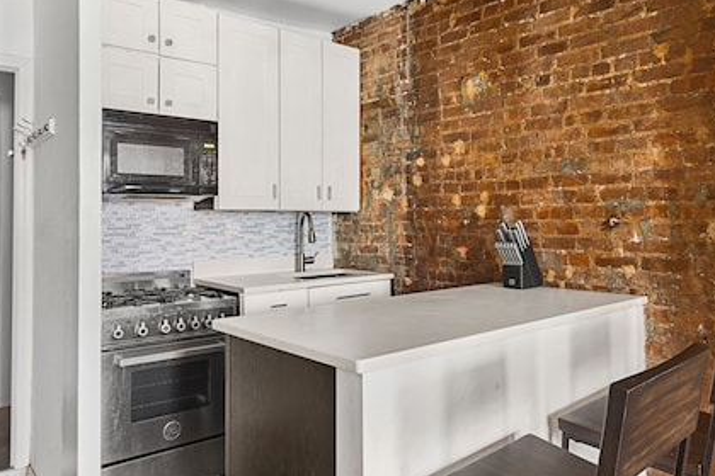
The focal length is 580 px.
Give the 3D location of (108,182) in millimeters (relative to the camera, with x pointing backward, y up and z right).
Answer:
(-3009, 283, -1252)

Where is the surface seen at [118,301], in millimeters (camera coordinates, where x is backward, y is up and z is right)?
(-2856, -301, -1132)

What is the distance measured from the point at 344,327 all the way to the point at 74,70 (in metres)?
1.55

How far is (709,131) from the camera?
86.8 inches

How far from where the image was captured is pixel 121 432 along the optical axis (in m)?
2.66

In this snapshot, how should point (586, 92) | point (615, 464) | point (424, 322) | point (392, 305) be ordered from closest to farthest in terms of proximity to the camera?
point (615, 464)
point (424, 322)
point (392, 305)
point (586, 92)

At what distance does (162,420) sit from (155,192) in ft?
3.84

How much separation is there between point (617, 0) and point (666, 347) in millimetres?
1556

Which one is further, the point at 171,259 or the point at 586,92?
the point at 171,259

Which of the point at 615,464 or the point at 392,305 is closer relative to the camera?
the point at 615,464

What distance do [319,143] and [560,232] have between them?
1.75 m

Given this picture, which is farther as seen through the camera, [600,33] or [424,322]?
[600,33]

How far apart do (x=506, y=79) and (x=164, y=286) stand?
2309 mm

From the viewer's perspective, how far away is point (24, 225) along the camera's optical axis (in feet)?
10.6

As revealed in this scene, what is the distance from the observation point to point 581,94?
8.77 ft

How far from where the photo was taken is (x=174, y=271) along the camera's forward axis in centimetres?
359

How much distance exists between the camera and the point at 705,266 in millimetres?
2224

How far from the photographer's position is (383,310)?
2.14 meters

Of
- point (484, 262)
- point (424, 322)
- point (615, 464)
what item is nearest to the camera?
point (615, 464)

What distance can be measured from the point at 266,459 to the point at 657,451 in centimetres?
117

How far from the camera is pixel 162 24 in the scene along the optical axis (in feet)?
10.4

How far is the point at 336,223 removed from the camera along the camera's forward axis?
14.2ft

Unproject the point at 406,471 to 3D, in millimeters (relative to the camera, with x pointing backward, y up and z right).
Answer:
(-1575, -631, 135)
